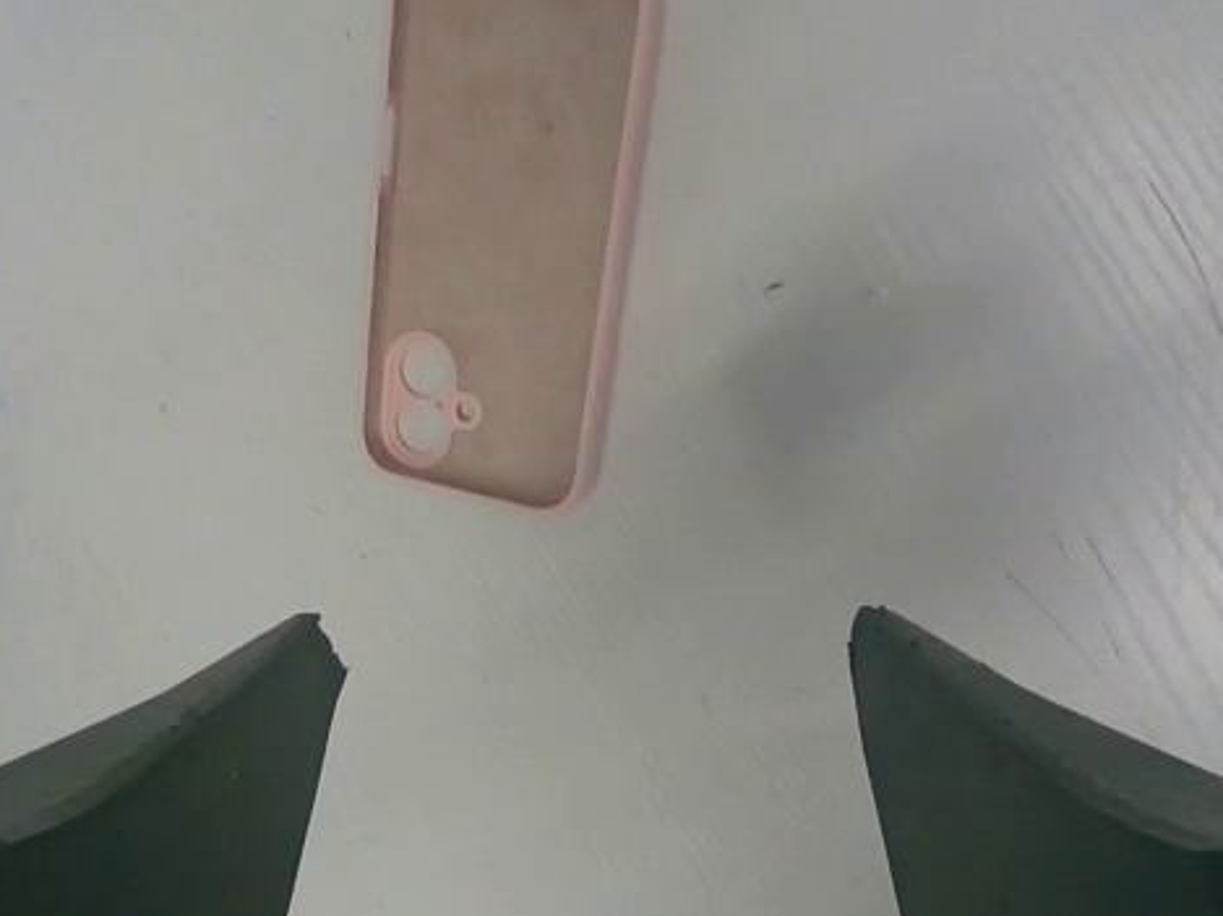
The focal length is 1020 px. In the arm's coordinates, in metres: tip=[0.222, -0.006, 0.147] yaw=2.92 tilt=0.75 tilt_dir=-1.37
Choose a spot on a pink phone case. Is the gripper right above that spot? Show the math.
Pink phone case: pixel (520, 40)
Where the gripper would land: (779, 472)
Offset right in the image ≈ -0.072 m
Offset up in the image ≈ 0.113 m
Image right, in the arm's axes = (cos(yaw), sin(yaw)) = (cos(2.92), sin(2.92)) = (-0.976, 0.220)
Image up, in the arm's axes = (-sin(yaw), cos(yaw)) = (-0.220, -0.976)
Move = offset right * image right + offset up * image up = -0.072 * (-0.976, 0.220) + 0.113 * (-0.220, -0.976) = (0.045, -0.126) m
New position = tip + move = (0.222, -0.006) + (0.045, -0.126) = (0.267, -0.132) m
Length of the move = sqrt(0.045^2 + (-0.126)^2) = 0.134 m
Lined up (within 0.02 m)? 0.134 >= 0.02, so no
